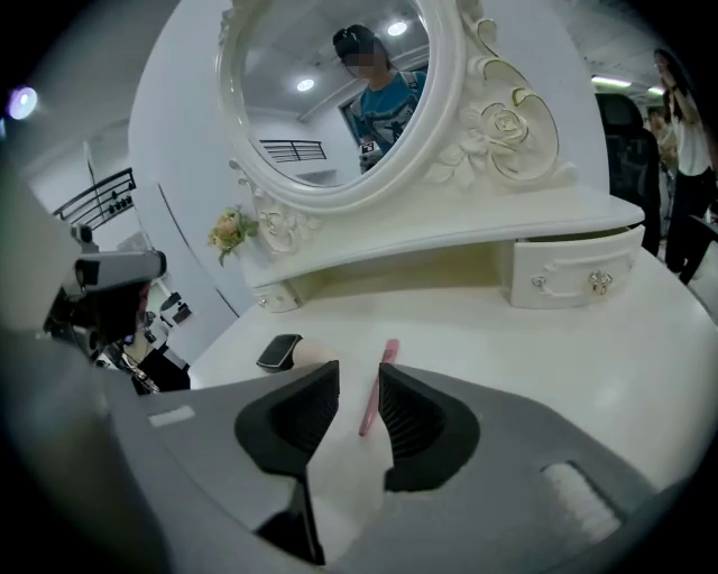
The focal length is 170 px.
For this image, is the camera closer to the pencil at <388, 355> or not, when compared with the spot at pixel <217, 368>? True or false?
True

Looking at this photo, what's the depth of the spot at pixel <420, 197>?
24.7 cm

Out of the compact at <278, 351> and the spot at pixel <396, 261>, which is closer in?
The compact at <278, 351>

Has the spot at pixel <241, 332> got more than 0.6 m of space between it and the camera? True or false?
False

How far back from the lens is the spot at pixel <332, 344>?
23.5 cm

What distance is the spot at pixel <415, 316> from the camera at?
21.4 cm

